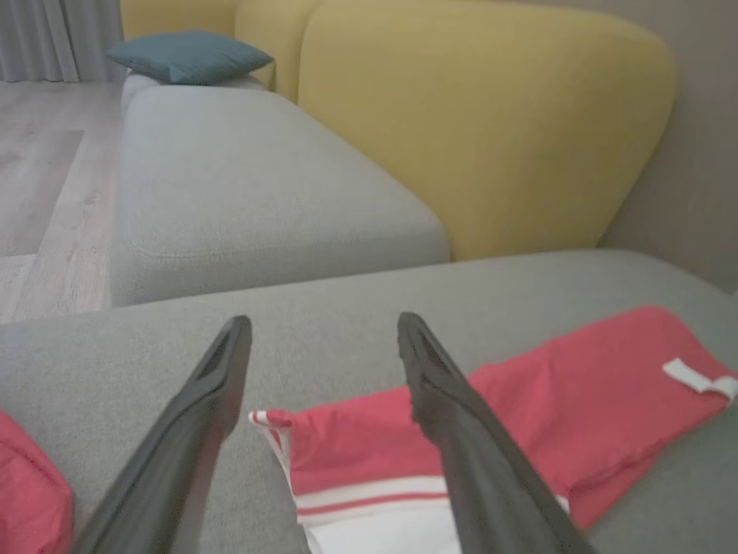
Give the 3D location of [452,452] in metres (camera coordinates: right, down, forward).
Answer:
(0.016, 0.034, 0.073)

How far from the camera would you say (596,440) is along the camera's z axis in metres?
0.274

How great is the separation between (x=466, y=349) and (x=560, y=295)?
189 millimetres

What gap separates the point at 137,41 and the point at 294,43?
2.037 ft

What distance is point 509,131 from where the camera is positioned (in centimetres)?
63.4

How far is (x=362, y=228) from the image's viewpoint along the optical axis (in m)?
0.619

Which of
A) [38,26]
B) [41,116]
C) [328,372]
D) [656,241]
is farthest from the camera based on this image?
[38,26]

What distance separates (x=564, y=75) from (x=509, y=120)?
89 millimetres

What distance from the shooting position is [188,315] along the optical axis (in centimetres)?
34.6

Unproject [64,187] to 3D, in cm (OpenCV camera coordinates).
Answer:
(-111.5, -33.5, 125.4)

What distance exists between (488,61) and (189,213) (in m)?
0.547

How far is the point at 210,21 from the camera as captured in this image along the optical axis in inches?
86.47

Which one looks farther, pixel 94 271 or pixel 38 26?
pixel 38 26

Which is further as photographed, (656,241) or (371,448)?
(656,241)

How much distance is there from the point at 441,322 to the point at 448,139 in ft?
1.565

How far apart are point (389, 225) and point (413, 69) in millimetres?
397

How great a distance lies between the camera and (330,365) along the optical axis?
0.311m

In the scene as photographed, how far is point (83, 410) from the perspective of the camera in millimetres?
236

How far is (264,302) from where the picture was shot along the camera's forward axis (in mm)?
388

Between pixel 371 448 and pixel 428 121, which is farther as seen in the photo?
pixel 428 121

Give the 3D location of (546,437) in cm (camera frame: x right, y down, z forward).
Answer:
(12.3, 11.2, 27.1)

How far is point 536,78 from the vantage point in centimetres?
59.4

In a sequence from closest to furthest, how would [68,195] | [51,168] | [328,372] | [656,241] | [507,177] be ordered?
[328,372]
[507,177]
[656,241]
[68,195]
[51,168]
